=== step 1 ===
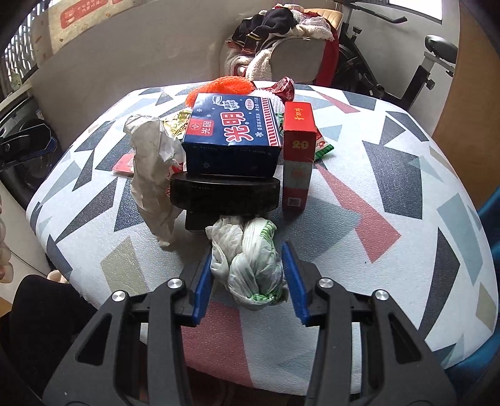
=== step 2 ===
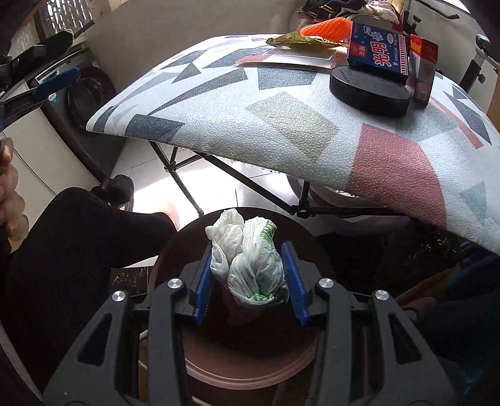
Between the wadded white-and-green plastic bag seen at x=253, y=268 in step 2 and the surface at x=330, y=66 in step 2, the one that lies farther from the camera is the surface at x=330, y=66 in step 2.
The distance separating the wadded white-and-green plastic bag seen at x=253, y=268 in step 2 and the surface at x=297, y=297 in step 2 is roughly 0.030 metres.
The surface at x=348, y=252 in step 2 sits 0.524 metres from the camera.
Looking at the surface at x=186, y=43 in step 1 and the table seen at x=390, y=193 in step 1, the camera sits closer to the table seen at x=390, y=193 in step 1.
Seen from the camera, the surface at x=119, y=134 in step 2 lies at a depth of 0.222 metres.
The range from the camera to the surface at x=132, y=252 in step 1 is 0.168 metres.
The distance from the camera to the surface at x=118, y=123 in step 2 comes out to 0.232 metres.
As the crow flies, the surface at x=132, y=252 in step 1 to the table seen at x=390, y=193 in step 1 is 0.302 metres.
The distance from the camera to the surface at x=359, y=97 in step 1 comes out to 0.394 metres.
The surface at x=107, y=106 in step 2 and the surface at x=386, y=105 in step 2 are 0.508 metres apart.
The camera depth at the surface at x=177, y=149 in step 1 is 0.129 metres.
